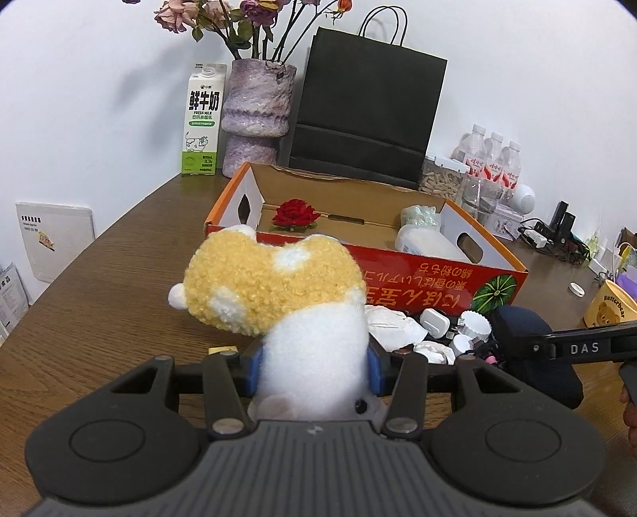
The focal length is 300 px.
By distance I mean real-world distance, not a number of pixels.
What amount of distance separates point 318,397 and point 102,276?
26.2cm

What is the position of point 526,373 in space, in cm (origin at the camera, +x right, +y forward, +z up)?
(16.0, 17.4, -8.1)

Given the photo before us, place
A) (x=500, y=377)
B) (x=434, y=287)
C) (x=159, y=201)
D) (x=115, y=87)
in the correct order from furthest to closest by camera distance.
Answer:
(x=115, y=87), (x=159, y=201), (x=434, y=287), (x=500, y=377)

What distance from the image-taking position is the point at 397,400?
0.071m

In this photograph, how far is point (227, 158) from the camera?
0.548 meters

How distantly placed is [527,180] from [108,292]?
3.066 ft

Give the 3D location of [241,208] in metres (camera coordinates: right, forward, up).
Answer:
(-0.083, 0.322, 0.065)

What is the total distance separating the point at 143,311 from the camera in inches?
8.74

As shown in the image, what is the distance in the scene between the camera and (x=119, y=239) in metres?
0.307

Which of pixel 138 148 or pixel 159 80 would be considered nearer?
pixel 159 80

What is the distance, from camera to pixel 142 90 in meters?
0.531

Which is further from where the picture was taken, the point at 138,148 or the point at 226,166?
the point at 138,148

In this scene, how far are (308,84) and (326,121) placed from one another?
0.078 m

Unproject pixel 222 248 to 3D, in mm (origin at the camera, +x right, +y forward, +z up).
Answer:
(-49, 149, 9)

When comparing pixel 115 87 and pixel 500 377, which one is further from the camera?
pixel 115 87

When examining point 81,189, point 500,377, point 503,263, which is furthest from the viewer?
point 81,189

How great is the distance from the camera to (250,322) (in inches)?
5.39

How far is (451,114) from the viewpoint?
581mm

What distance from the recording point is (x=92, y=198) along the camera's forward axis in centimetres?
66.4

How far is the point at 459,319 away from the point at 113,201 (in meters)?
0.848

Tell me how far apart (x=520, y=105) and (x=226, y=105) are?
704 mm

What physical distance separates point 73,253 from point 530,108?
1425 millimetres

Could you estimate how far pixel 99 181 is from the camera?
25.24 inches
